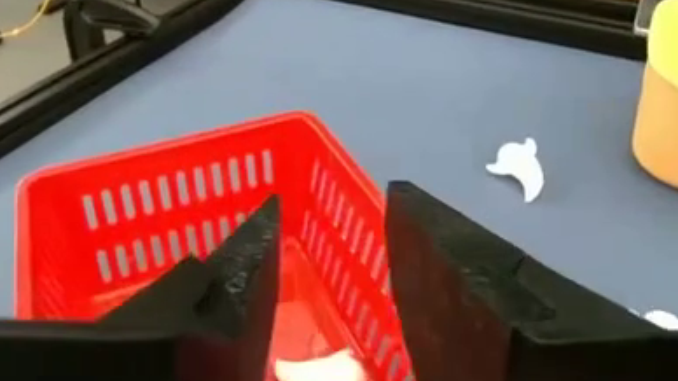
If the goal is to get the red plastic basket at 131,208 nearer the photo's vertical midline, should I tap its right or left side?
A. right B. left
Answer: B. left
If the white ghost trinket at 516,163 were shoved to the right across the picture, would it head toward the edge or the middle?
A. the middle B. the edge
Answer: B. the edge
